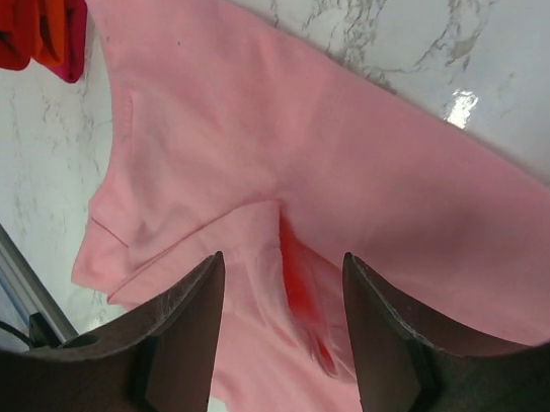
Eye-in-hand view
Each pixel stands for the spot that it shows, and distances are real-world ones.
est. distance the point at [137, 67] to the point at [427, 102] ... 15.7 centimetres
the point at [305, 163] z-depth ... 16.8 centimetres
measured depth of the point at [427, 102] ... 13.8 centimetres
sensor-to-point at [137, 67] distance ... 21.8 centimetres
